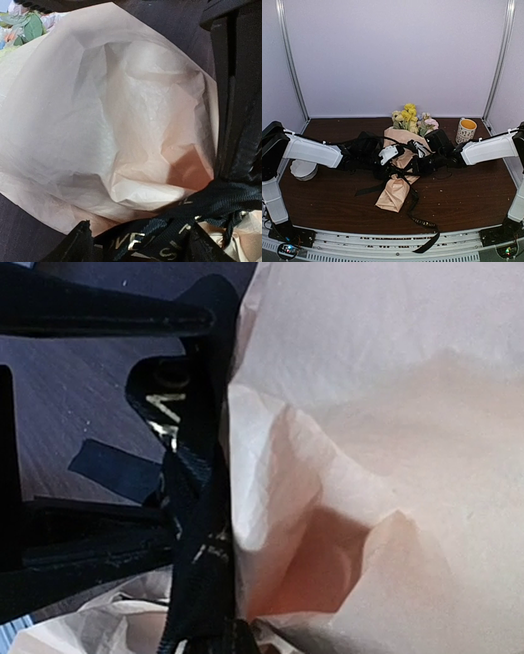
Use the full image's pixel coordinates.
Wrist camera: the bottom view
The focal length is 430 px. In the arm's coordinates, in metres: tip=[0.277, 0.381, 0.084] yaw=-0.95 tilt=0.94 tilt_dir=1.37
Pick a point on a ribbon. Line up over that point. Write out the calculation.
Ribbon: pixel (197, 488)
Spot straight below the gripper: (352, 586)
Gap right in the image ≈ -0.006 m
Gap up in the image ≈ 0.036 m
Image right, in the arm's axes = (cos(yaw), sin(yaw)) = (cos(-0.95), sin(-0.95)) = (0.582, -0.813)
Image up, in the arm's axes = (-sin(yaw), cos(yaw)) = (0.813, 0.582)
Move = gap right · image right + gap up · image up = -0.006 · (0.582, -0.813) + 0.036 · (0.813, 0.582) = (0.026, 0.026) m
Target = tip + move = (0.277, 0.381) + (0.026, 0.026) = (0.303, 0.407) m
Length of the move = √(0.026² + 0.026²) = 0.037 m
Lined up already (within 0.02 m)? 0.037 ≥ 0.02, so no
